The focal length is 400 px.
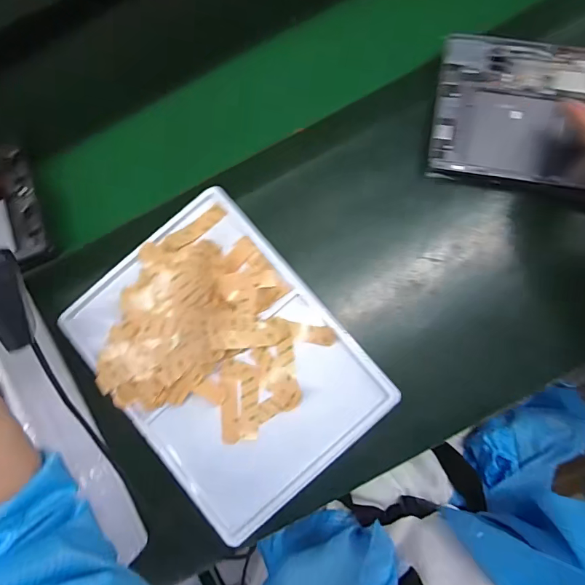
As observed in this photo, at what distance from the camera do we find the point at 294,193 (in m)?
0.489

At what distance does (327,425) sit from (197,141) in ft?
1.501

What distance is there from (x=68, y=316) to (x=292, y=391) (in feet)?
0.900

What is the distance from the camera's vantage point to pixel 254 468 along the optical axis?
45.3 centimetres

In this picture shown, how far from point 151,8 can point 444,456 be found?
0.756 m

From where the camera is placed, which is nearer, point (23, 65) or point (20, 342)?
point (20, 342)

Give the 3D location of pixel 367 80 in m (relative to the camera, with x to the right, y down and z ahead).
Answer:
(0.126, -0.356, 0.680)

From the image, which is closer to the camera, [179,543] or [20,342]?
[20,342]

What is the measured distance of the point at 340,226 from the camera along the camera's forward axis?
1.597ft

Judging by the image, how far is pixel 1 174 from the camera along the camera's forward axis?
501mm

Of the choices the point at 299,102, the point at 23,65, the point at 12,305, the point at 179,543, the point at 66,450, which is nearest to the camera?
the point at 12,305

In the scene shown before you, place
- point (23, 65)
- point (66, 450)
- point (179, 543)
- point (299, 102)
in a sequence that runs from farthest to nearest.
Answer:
point (299, 102)
point (23, 65)
point (179, 543)
point (66, 450)

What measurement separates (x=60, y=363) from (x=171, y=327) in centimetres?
14.3

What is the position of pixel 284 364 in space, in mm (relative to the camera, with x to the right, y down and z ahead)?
(-9, 80, 452)

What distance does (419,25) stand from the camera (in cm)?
62.3

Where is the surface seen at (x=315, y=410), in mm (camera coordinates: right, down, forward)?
(26, 132, 452)

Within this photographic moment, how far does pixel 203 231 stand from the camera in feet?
1.564

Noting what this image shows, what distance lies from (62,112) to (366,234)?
49.4 centimetres

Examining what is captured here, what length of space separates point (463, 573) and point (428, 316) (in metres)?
0.257

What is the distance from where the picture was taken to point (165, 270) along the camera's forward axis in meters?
0.460

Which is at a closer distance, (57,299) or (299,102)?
(57,299)

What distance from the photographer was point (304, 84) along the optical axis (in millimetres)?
701

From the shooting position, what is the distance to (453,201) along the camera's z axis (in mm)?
468
